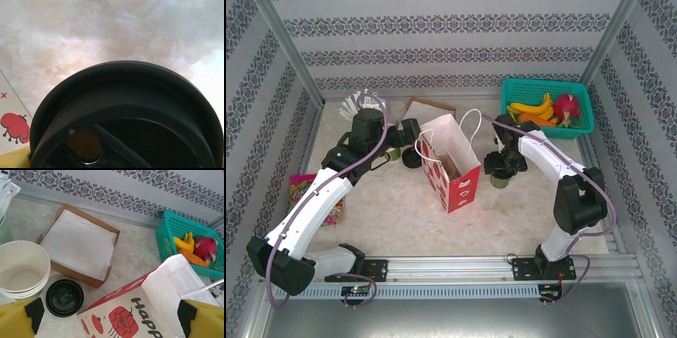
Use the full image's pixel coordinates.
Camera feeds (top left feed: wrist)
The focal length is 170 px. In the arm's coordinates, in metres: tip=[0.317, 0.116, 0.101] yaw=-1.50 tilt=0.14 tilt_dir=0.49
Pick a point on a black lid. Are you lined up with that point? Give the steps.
Black lid: at (126, 127)
Going straight down, the gripper lands at: (123, 153)
Offset right in the image ≈ 0.002 m
Offset up in the image ≈ 0.030 m
Image right, in the arm's axes = (cos(yaw), sin(yaw)) = (cos(-1.50), sin(-1.50)) = (0.071, -0.997)
Image up, in the arm's axes = (-sin(yaw), cos(yaw)) = (0.997, 0.071)
Move = offset right * image right + offset up * image up = 0.002 * (0.071, -0.997) + 0.030 * (0.997, 0.071) = (0.030, 0.000) m
New position = tip + move = (0.317, 0.116) + (0.030, 0.000) = (0.347, 0.116) m
Length of the move = sqrt(0.030^2 + 0.000^2) = 0.030 m
Lined up (within 0.02 m)? 0.030 >= 0.02, so no
